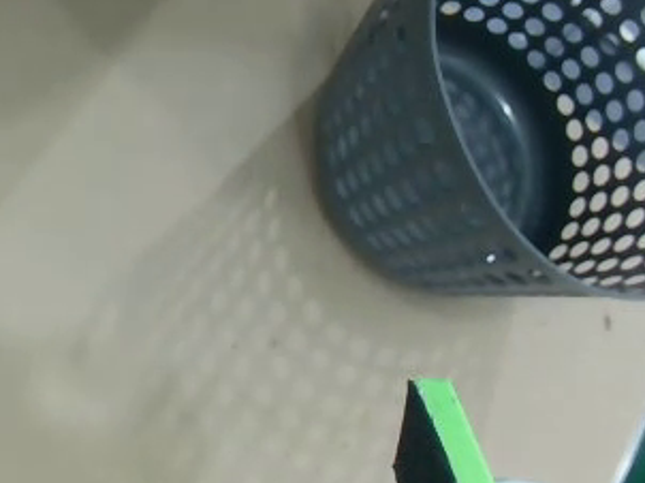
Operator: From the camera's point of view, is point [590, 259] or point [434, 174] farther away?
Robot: point [590, 259]
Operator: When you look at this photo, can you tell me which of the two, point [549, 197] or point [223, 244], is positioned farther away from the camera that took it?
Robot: point [549, 197]
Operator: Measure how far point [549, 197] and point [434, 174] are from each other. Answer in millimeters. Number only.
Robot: 235
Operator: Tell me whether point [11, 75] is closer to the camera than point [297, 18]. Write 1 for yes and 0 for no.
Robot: 1
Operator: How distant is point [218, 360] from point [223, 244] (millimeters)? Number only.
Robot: 71
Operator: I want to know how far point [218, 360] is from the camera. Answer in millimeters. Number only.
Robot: 463
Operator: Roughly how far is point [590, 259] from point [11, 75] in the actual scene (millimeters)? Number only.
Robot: 387
